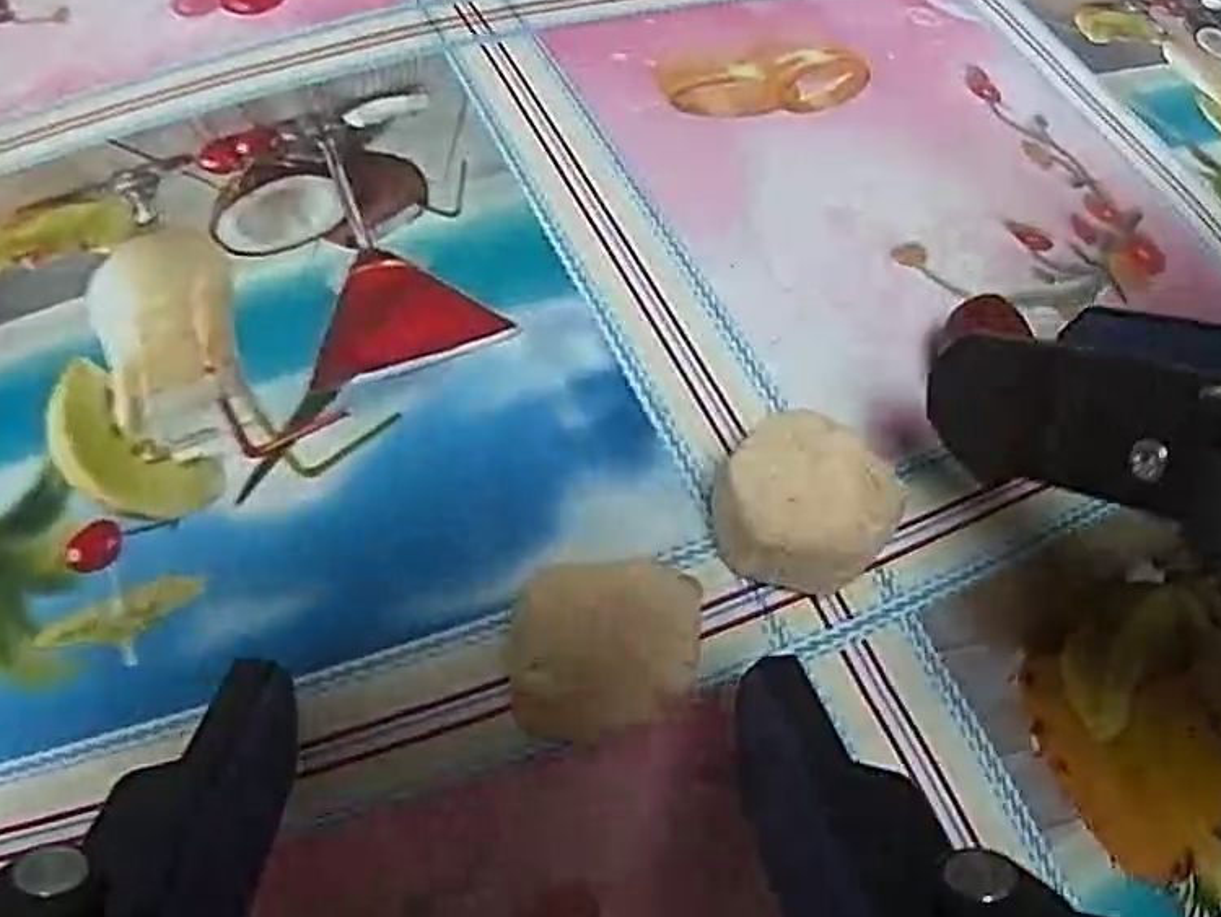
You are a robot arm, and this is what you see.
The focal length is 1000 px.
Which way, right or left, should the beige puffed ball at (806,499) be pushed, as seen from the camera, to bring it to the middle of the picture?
left
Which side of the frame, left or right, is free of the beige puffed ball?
left
